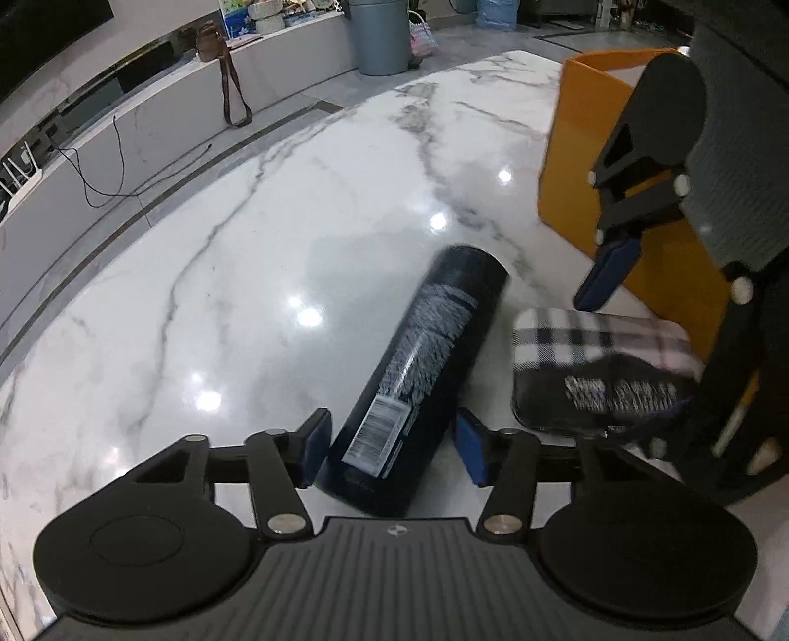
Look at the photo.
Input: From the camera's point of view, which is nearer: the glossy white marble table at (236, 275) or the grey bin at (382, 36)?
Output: The glossy white marble table
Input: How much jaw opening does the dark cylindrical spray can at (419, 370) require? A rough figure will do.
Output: Roughly 4 centimetres
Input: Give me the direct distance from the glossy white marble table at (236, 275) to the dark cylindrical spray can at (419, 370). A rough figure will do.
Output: Roughly 15 centimetres
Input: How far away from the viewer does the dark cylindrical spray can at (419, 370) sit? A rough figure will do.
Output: Roughly 15 centimetres
